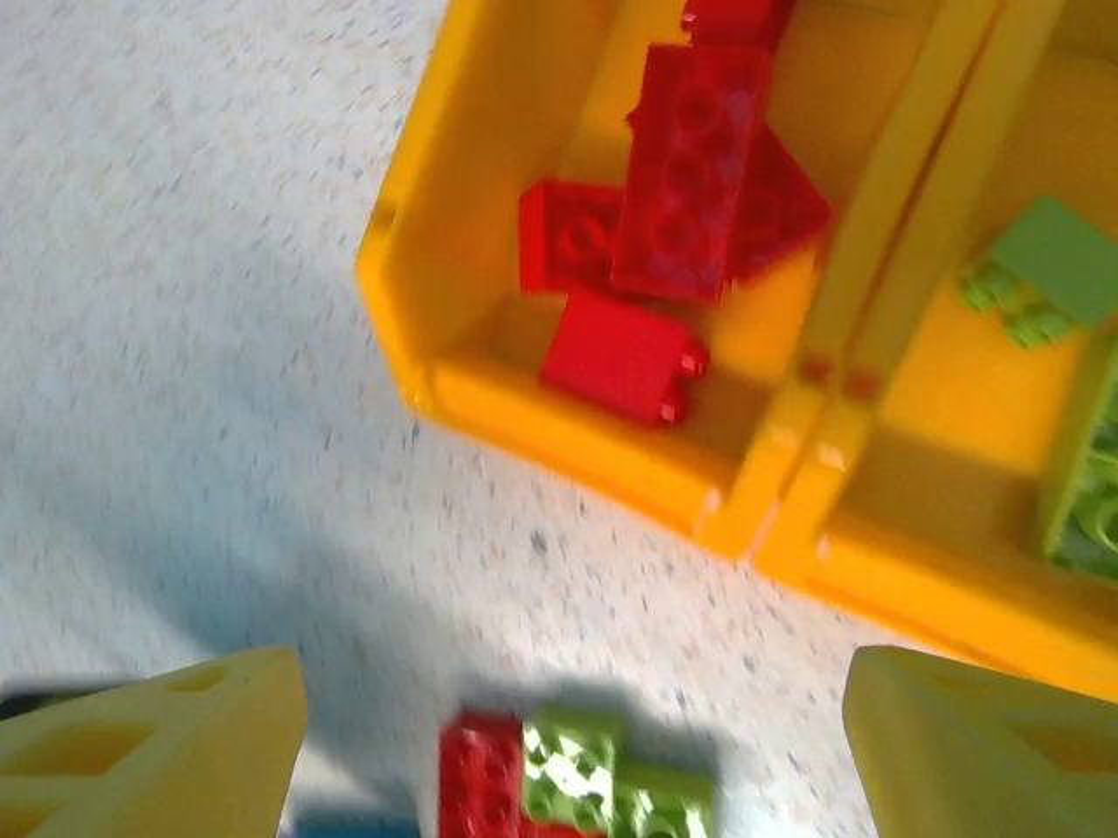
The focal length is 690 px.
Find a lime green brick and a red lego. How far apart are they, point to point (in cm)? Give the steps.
Lime green brick: pixel (661, 802), depth ~ 21.3 cm
Red lego: pixel (619, 357), depth ~ 20.1 cm
Gap across the image ~ 13.9 cm
Depth gap = 21.3 - 20.1 = 1.2 cm
Total distance = sqrt(gap across the image**2 + depth gap**2) = sqrt(13.9**2 + 1.2**2) = 14.0 cm
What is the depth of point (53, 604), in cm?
32.6
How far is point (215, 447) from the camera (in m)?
0.294
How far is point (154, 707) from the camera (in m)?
0.072
